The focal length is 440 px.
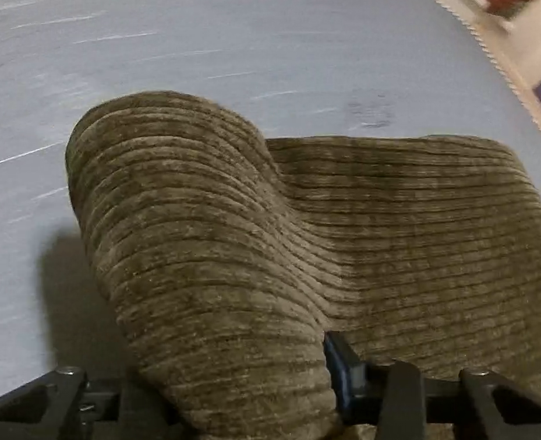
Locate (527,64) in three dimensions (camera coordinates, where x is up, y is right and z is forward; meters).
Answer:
(0.690, 1.112, 1.569)

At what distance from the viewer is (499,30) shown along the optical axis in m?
1.488

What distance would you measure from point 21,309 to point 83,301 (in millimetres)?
33

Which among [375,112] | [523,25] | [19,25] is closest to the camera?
[19,25]

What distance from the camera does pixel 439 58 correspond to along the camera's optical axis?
0.878 metres

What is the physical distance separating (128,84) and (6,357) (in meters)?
0.212

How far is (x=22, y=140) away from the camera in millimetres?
226

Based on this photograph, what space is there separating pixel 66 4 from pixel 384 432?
1.263 ft

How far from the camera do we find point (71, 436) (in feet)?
0.224

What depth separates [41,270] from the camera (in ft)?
0.638

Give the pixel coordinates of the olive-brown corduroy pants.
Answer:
(346, 245)

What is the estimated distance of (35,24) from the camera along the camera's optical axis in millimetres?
280

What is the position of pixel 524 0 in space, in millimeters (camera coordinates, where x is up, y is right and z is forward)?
(858, 972, 1313)

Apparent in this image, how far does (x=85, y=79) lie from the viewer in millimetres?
279

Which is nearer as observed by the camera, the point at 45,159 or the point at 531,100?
the point at 45,159

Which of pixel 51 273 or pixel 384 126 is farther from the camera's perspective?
pixel 384 126

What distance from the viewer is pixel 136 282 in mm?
97

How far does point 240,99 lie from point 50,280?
23.2 cm
